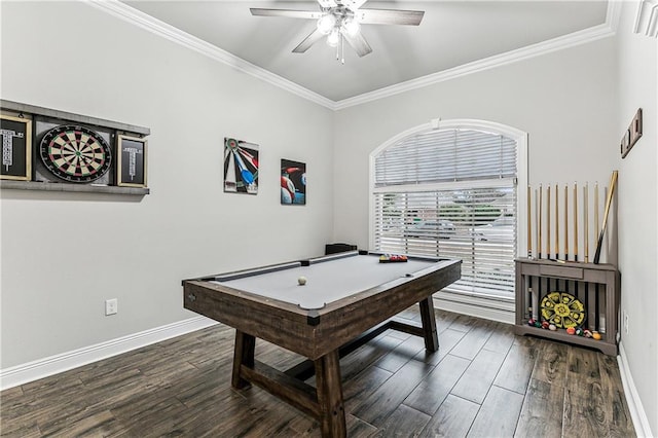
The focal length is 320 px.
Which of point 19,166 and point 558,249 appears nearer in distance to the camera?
point 19,166

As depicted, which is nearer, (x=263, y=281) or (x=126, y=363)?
(x=263, y=281)

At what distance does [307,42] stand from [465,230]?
8.76ft

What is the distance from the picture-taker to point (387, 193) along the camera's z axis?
4.44 metres

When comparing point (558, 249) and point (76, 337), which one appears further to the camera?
point (558, 249)

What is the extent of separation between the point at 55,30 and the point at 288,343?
2.87 meters

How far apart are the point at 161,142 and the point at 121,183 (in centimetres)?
56

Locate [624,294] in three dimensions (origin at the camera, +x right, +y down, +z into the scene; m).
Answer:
(2.24, 0.57, 2.39)

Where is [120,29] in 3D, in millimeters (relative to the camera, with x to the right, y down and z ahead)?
(-1772, -1614, 2689)

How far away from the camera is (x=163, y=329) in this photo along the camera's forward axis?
299 centimetres

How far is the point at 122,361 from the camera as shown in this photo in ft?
8.33

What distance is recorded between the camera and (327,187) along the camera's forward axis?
4.88 metres

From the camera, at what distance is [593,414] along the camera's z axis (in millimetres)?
1834

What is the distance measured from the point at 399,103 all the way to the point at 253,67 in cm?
194

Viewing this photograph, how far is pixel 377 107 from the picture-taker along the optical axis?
449cm

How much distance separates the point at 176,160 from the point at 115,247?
3.13 feet

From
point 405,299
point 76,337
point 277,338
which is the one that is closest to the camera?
point 277,338

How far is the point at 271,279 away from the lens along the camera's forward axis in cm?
218

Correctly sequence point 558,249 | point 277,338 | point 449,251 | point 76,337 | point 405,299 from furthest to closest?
point 449,251
point 558,249
point 76,337
point 405,299
point 277,338

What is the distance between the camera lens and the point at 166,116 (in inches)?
118

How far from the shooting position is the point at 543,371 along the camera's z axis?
2.35 metres

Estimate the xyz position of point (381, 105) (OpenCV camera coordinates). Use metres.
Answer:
(0.74, -1.60, 4.45)

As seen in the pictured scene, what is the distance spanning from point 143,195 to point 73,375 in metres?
1.47
